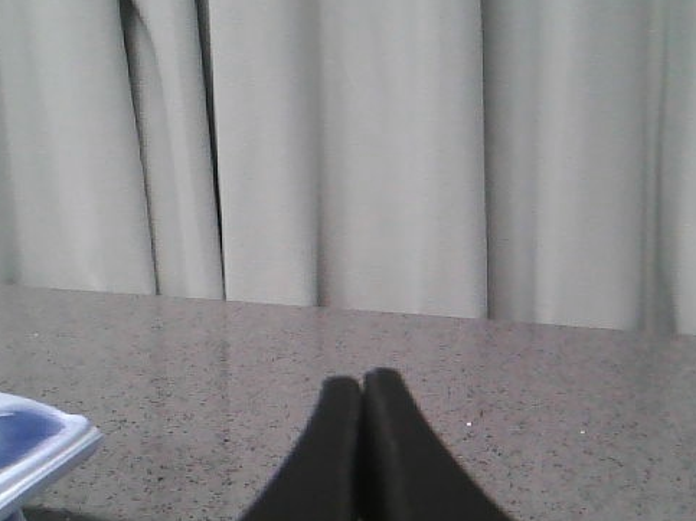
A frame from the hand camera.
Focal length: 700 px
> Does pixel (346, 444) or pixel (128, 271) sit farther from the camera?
Pixel (128, 271).
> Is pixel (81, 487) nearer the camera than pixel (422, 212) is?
Yes.
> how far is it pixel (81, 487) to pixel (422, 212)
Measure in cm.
37.4 cm.
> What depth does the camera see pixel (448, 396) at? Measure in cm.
51.4 cm.
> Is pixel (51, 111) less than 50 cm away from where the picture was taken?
No.
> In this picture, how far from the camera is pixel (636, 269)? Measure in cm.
62.7 cm.
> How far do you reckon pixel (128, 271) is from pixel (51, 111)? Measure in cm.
17.9 cm.
